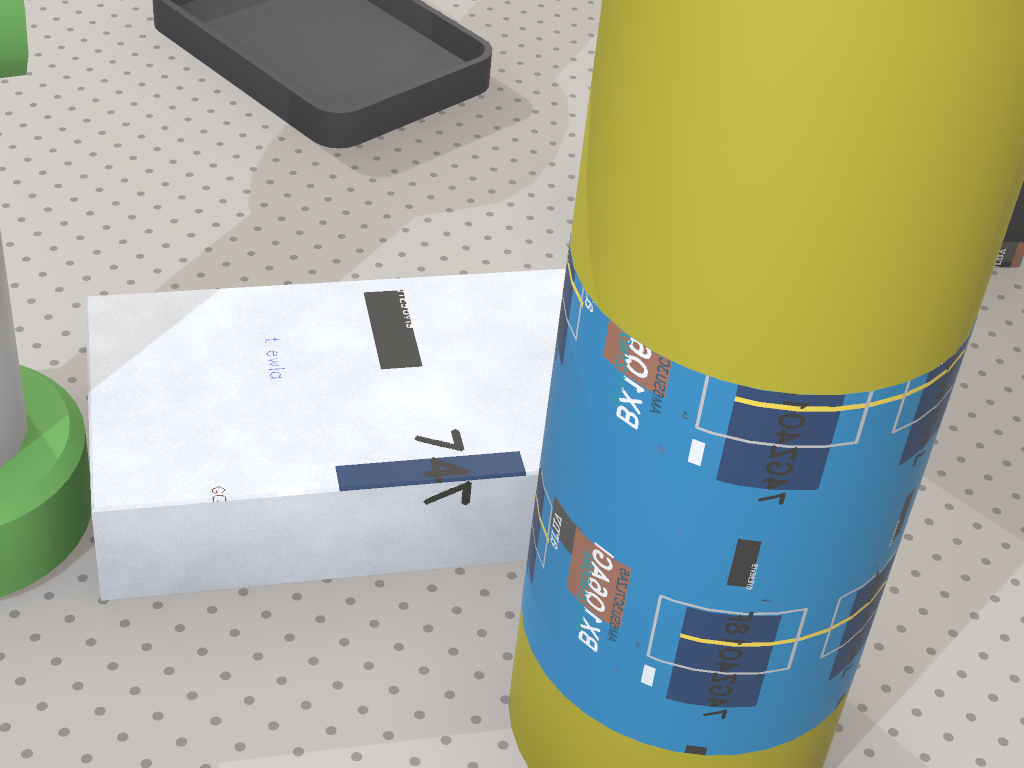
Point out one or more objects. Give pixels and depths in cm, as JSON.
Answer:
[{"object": "box", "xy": [316, 428], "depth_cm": 47.9}]

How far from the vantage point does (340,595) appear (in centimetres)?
48.0

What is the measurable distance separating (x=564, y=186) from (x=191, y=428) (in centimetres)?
22.7

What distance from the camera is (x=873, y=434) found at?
1.104 feet

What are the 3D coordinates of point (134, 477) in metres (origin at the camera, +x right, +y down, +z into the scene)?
(-0.104, 0.026, 0.457)

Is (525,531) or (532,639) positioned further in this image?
(525,531)

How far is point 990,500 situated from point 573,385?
228 mm

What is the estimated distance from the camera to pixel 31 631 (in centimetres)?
46.1

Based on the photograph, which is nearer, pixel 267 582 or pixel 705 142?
pixel 705 142

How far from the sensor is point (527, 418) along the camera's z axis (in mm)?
490

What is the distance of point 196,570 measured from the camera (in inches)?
18.51

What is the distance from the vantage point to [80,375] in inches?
21.36

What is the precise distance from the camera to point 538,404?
495 mm

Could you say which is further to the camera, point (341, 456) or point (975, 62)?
point (341, 456)

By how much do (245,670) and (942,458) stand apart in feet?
0.786

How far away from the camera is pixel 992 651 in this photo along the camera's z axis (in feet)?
1.593

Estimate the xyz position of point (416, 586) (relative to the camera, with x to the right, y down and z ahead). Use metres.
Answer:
(-0.028, 0.059, 0.486)

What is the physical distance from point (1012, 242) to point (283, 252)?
0.892ft
